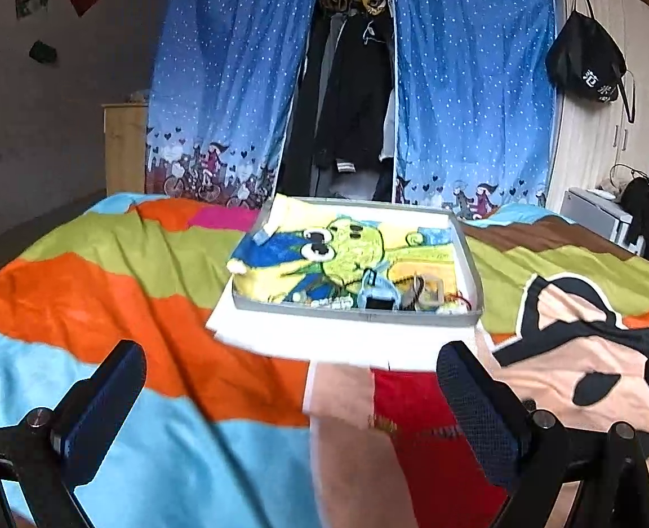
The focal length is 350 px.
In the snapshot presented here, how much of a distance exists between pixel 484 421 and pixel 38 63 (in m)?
2.486

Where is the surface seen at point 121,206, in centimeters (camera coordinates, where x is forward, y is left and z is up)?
(68.3, 46.1, 12.7)

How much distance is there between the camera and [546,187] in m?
1.144

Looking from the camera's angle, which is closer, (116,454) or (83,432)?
(83,432)

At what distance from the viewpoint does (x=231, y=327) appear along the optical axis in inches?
17.46

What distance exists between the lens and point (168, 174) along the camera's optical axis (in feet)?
4.229

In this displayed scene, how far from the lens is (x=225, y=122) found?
46.84 inches

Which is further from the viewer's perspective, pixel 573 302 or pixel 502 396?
pixel 573 302

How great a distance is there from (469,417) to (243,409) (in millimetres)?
285

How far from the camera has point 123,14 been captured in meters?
1.847

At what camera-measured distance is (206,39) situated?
1.082 metres

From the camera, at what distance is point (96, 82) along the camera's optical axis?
1865 millimetres

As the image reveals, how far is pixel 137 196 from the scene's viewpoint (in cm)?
81.7

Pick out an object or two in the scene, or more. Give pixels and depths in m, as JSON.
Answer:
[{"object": "bed", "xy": [117, 269], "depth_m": 0.475}, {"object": "tray", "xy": [466, 253], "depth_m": 0.533}]

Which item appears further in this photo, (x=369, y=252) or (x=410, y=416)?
(x=369, y=252)

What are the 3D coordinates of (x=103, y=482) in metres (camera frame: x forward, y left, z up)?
(0.196, 0.171, -0.182)

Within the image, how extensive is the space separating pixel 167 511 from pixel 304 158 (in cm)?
121.6

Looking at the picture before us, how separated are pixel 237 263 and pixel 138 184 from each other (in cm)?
133.3
